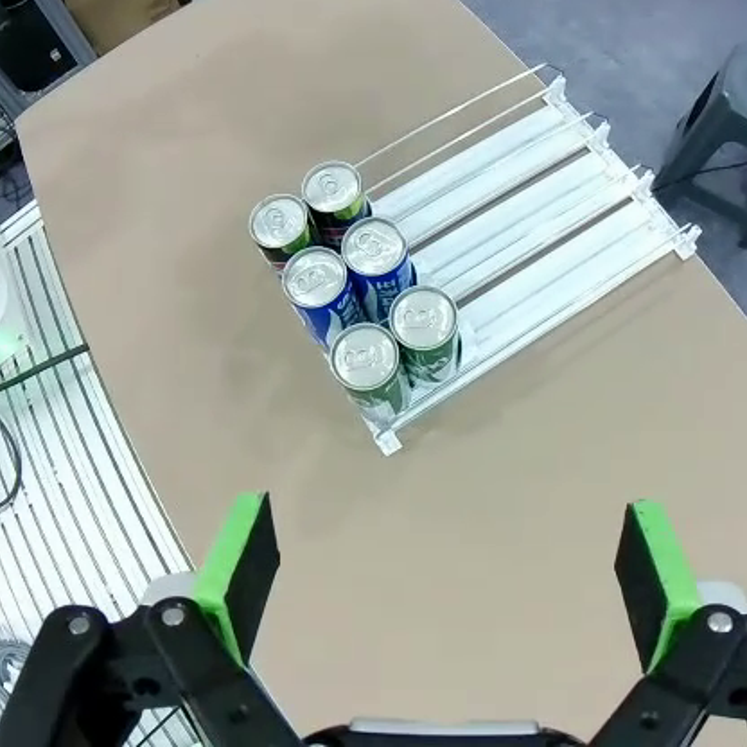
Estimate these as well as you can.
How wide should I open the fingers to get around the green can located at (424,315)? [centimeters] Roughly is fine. 5 cm
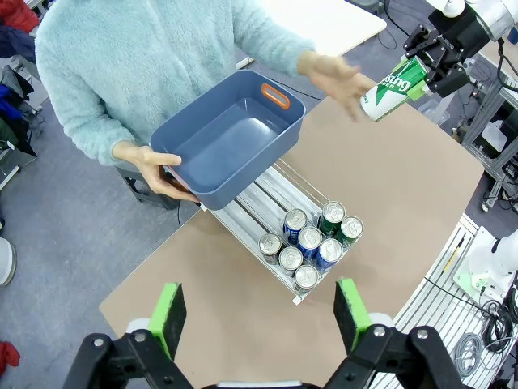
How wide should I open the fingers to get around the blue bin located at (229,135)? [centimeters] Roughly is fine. 29 cm
